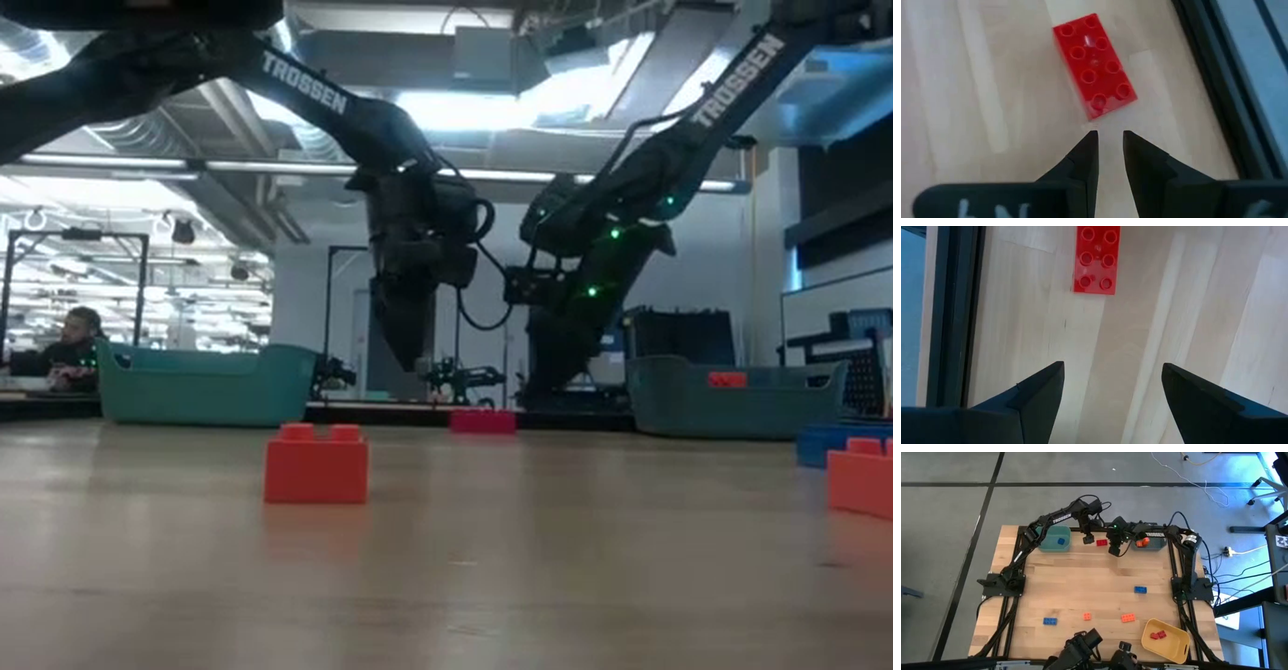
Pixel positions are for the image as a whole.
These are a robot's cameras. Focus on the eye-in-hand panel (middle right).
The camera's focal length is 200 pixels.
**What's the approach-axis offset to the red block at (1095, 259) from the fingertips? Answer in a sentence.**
Only counting the approach direction, the red block at (1095, 259) is forward of the fingertip plane by 5.6 cm.

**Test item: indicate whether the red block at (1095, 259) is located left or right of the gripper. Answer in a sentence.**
Relative to the gripper, the red block at (1095, 259) is on the left.

